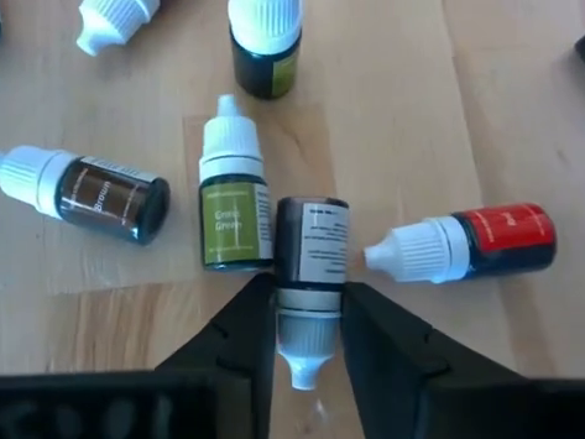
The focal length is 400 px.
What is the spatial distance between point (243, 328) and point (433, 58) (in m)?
0.115

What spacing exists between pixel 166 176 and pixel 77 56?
0.051m

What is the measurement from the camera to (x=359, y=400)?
0.092 meters

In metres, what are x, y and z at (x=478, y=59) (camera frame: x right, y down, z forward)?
(0.064, -0.055, 0.140)

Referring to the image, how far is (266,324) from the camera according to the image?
0.248 feet

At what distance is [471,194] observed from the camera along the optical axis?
0.130 m

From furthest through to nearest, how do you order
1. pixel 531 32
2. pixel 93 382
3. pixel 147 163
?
pixel 531 32
pixel 147 163
pixel 93 382

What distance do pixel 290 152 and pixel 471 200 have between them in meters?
0.060

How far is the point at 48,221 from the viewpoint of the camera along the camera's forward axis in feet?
0.384

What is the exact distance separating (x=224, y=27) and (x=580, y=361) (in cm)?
15.5

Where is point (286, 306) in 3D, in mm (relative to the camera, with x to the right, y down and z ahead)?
(-2, 22, 102)

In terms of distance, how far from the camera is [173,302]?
0.380ft

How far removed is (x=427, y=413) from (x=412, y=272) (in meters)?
0.052

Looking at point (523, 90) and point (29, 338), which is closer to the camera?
point (29, 338)

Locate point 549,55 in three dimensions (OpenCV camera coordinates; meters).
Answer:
(0.090, -0.057, 0.142)

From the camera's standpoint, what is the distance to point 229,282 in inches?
4.65

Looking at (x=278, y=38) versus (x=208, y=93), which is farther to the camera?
(x=208, y=93)

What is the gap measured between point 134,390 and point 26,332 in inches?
3.98

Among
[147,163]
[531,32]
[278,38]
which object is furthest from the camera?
[531,32]

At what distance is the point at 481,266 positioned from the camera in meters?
0.111

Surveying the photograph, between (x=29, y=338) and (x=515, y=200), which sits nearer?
(x=29, y=338)

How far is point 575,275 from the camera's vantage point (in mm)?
129

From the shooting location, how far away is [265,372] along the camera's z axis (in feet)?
0.238
